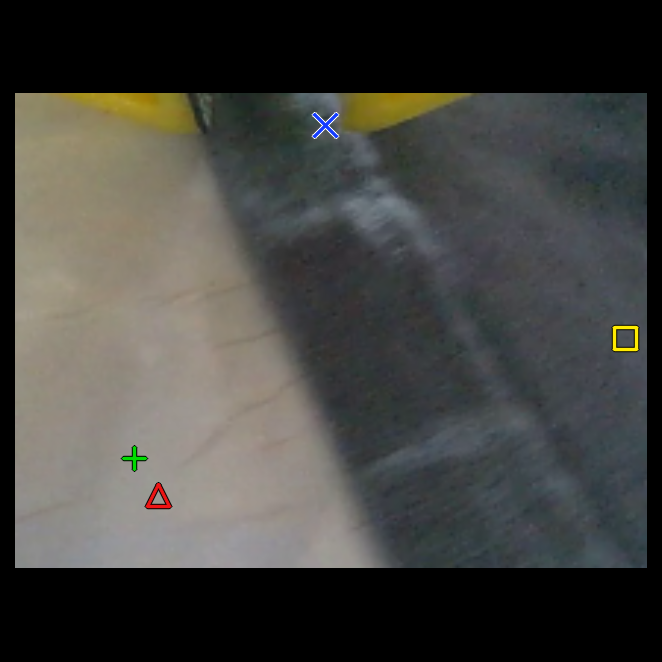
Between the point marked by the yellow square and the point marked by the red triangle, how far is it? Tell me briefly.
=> I'd say 6 centimeters.
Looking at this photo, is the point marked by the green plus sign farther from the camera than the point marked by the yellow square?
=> No.
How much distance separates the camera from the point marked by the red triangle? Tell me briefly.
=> The camera is 6 centimeters from the point marked by the red triangle.
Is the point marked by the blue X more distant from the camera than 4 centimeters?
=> Yes.
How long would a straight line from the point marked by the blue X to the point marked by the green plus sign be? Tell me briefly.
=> Approximately 6 centimeters.
